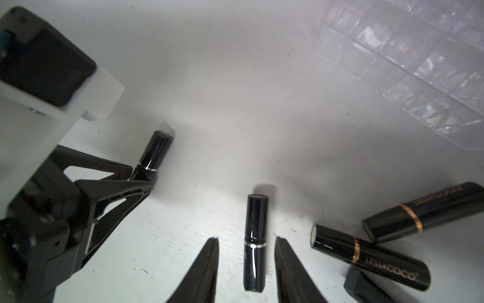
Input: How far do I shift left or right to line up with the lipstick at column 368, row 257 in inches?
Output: 3.7 inches right
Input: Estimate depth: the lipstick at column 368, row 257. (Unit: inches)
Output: 5.0 inches
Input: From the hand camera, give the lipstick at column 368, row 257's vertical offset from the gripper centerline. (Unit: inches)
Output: 1.4 inches down
